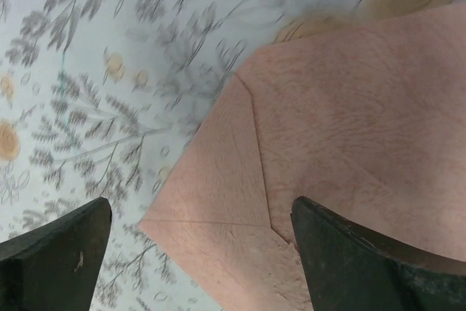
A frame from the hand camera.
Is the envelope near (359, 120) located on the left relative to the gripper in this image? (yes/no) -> no
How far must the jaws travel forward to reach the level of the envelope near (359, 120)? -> 0.017 m
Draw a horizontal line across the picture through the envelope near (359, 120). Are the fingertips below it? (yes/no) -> yes
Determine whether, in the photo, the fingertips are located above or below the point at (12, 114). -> below
